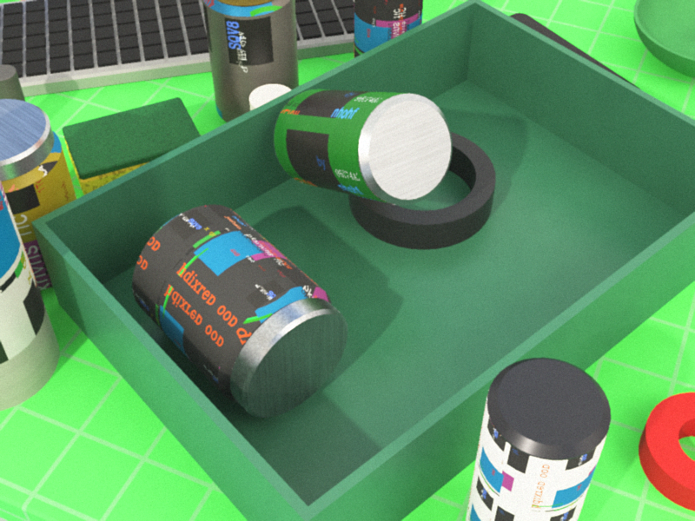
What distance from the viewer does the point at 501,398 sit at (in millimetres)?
413

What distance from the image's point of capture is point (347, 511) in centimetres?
46.4

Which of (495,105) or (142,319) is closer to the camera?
(142,319)

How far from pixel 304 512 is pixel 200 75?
0.46 metres

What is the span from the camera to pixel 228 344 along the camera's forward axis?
1.689 feet

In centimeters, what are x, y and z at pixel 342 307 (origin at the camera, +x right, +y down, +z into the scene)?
(-0.3, 3.1, 62.1)

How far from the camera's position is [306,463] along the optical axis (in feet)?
1.78

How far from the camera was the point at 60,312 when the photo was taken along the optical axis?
2.046 ft

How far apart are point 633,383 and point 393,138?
0.21 meters

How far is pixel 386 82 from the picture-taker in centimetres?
72.0

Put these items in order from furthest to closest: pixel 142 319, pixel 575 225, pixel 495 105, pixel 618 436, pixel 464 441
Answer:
pixel 495 105, pixel 575 225, pixel 142 319, pixel 618 436, pixel 464 441

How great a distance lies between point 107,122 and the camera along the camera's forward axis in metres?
0.71

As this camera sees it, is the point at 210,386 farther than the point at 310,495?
Yes

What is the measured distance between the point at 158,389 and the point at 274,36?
0.933ft

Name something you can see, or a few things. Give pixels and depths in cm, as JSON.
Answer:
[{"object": "sponge", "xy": [126, 141], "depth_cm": 69.8}, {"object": "can", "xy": [365, 143], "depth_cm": 55.0}, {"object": "jar", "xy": [239, 310], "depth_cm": 51.7}]

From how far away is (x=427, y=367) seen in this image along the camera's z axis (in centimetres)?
58.8

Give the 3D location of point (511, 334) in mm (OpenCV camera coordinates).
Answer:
(103, 47, 605)

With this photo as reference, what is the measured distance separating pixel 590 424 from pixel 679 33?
53.8 cm
